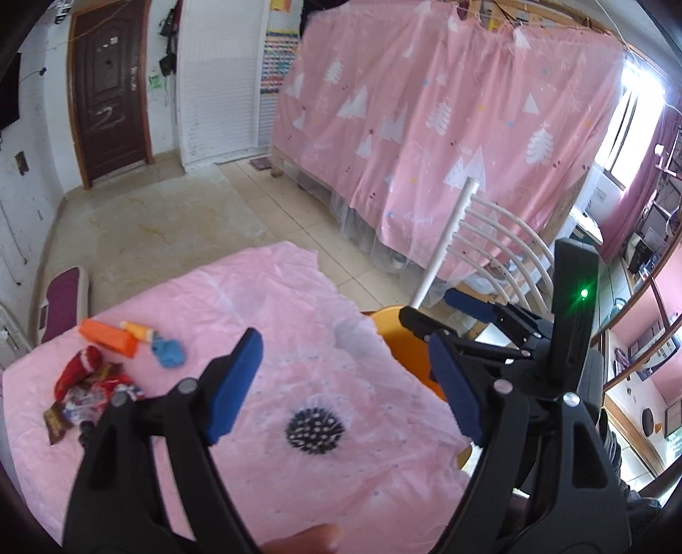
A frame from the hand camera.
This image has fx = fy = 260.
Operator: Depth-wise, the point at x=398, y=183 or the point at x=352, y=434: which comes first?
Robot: the point at x=352, y=434
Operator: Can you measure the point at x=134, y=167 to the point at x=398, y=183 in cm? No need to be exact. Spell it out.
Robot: two hundred seventy-one centimetres
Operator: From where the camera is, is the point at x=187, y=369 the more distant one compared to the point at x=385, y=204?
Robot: no
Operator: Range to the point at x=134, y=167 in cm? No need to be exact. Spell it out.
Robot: one hundred ninety-eight centimetres
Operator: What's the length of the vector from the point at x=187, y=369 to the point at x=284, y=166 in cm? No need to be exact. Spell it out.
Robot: two hundred eleven centimetres
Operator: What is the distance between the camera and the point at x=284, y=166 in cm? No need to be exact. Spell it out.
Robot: two hundred six centimetres
